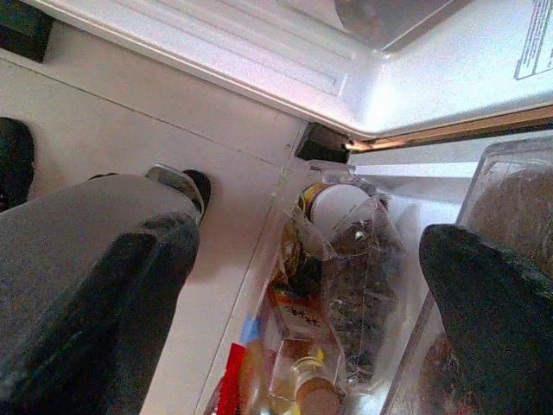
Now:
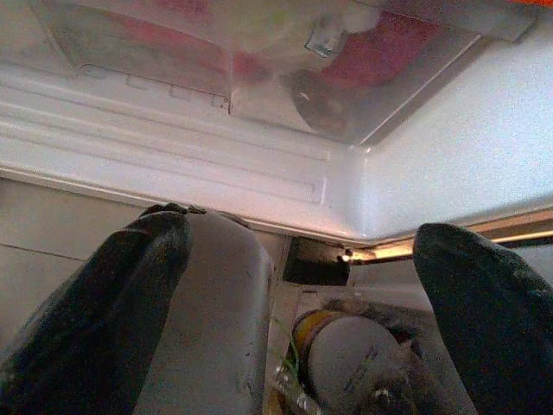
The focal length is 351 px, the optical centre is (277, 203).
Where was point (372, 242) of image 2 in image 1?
[372, 136]
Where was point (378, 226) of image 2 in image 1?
[380, 123]
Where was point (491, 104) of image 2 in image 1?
[488, 30]
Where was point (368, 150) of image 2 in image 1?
[387, 56]
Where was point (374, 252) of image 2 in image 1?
[371, 145]
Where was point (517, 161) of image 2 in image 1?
[488, 79]
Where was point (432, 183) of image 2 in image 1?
[429, 91]
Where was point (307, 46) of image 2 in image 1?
out of view
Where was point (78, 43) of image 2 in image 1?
out of view
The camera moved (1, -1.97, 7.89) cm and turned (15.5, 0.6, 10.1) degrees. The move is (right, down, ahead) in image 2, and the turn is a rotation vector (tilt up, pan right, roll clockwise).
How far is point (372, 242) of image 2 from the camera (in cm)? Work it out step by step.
In image 1: (372, 136)
Lens distortion: small
With the camera's turn undone = (372, 136) rotated by (-15.5, -0.6, -10.1) degrees = (362, 216)
Disparity in y = 216 − 242 = -26 px
Pixels from centre = 216 − 203 = 13 px
Depth = (focal length × move down − pixels from centre × move ahead) ÷ disparity = (351 × (-1.97) − 13 × 7.89) ÷ (-26) = (-691.47 − 102.57) ÷ (-26) = -794.04 ÷ (-26) = 30.5 cm
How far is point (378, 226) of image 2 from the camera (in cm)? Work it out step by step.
In image 1: (380, 123)
Lens distortion: small
With the camera's turn undone = (380, 123) rotated by (-15.5, -0.6, -10.1) degrees = (366, 203)
Disparity in y = 203 − 226 = -23 px
Pixels from centre = 203 − 203 = 0 px
Depth = (focal length × move down − pixels from centre × move ahead) ÷ disparity = (351 × (-1.97) − 0 × 7.89) ÷ (-23) = (-691.47 − 0) ÷ (-23) = -691.47 ÷ (-23) = 30.1 cm
